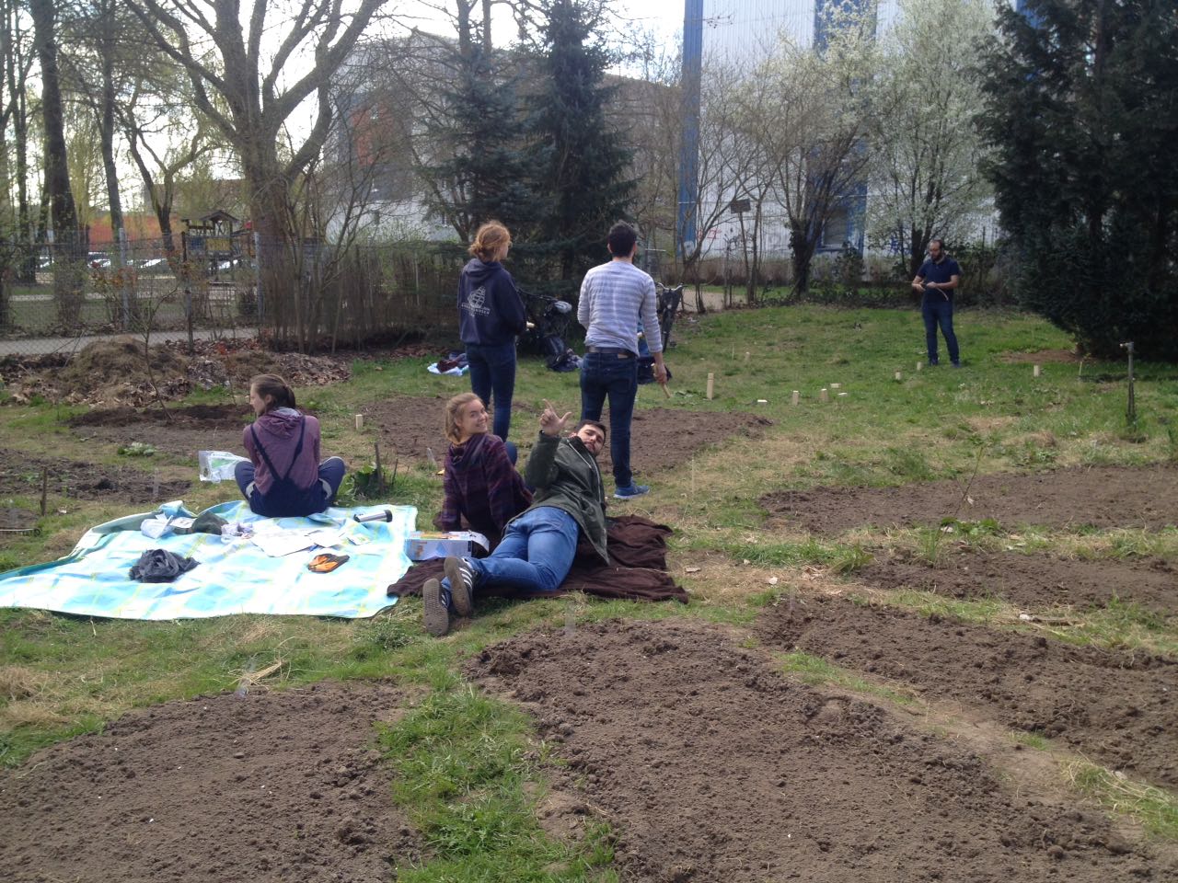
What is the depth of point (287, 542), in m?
5.875
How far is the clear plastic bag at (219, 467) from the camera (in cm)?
774.6
